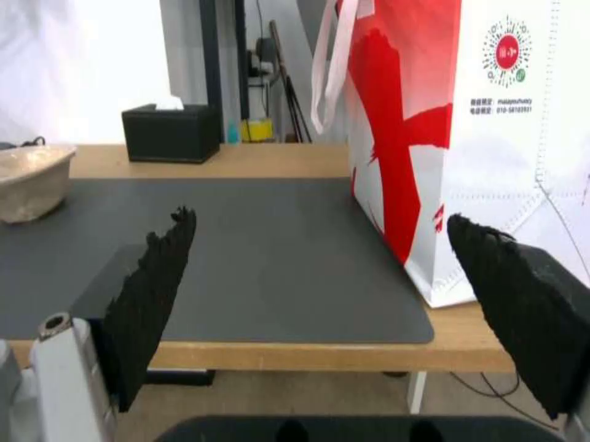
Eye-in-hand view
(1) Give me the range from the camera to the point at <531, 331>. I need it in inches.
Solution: 3.3 in
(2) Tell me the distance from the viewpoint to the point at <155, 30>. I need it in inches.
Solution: 32.1 in
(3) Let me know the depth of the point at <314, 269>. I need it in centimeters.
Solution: 39.1 cm
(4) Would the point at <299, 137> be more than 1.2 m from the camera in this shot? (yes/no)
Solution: Yes
